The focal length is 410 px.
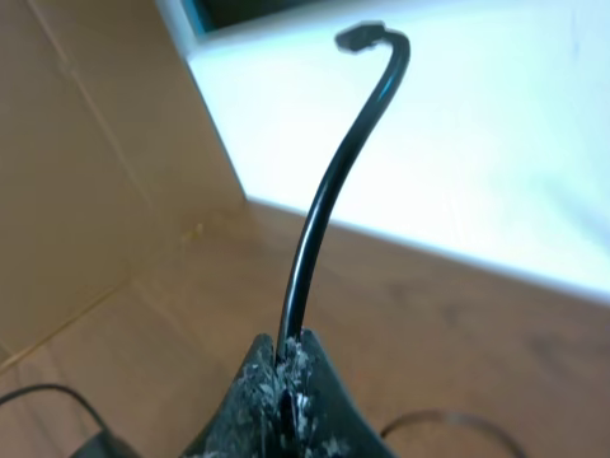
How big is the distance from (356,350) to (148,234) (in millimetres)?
555

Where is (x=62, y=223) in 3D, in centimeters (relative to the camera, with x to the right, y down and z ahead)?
(-47.4, -1.1, 77.3)

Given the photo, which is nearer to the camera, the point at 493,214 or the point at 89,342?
the point at 493,214

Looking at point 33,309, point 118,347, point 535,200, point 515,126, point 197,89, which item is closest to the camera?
point 515,126

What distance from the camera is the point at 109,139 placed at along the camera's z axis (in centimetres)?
79.4

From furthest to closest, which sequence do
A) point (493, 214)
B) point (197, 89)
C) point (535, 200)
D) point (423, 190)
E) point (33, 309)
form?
point (197, 89)
point (33, 309)
point (423, 190)
point (493, 214)
point (535, 200)

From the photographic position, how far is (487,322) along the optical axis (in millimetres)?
552

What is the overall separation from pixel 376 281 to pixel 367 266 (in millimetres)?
46

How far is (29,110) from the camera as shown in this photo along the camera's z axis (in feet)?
2.268

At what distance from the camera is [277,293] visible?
2.381 feet

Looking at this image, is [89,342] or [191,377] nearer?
[191,377]

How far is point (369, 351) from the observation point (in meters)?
0.566

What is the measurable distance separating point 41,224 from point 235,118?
44.3 centimetres

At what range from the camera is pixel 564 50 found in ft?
1.306

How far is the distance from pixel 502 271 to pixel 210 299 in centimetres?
49.0

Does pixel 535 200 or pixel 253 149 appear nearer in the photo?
pixel 535 200

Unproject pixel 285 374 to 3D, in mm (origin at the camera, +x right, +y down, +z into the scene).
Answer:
(-4, 27, 77)

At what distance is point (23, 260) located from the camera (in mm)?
740

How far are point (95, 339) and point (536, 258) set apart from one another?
751 mm

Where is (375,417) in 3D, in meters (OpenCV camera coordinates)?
(0.081, 0.220, 0.486)

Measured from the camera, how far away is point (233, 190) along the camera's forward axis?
1.026 metres

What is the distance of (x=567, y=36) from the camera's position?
0.391 meters

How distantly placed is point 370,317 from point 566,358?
0.239 metres
